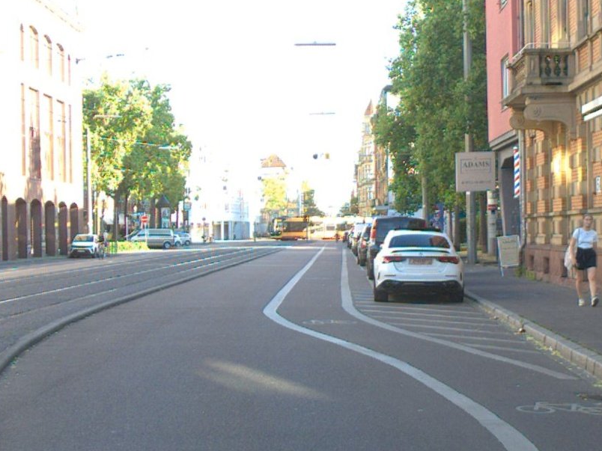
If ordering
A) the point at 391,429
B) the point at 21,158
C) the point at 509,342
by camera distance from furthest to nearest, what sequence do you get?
the point at 21,158 → the point at 509,342 → the point at 391,429

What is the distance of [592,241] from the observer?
21.9 meters

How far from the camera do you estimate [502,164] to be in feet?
131

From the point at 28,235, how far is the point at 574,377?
65.1 m

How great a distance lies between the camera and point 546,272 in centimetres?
3182

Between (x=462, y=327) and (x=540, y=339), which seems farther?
(x=462, y=327)

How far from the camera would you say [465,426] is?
32.0ft

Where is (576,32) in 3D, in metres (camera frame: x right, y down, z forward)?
(6.20, -4.14, 27.09)

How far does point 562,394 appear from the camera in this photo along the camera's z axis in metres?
12.0

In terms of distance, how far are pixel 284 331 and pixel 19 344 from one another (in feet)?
15.7

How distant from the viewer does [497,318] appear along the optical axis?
69.7 feet

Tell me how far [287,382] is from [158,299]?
14.8 m

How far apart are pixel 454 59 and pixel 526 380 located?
39.8 meters

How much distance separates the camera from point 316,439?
29.7ft

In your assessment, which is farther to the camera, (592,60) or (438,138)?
(438,138)

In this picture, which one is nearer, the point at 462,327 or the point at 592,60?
the point at 462,327

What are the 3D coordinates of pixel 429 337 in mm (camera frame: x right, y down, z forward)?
(1901, 1584, 17880)

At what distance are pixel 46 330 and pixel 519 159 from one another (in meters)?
20.6

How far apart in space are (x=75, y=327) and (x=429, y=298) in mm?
10278

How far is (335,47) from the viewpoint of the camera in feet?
159

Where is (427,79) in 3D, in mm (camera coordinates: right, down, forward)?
(5133, -5662, 49016)

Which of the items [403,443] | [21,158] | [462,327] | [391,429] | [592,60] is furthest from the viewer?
[21,158]

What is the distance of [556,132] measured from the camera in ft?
98.6
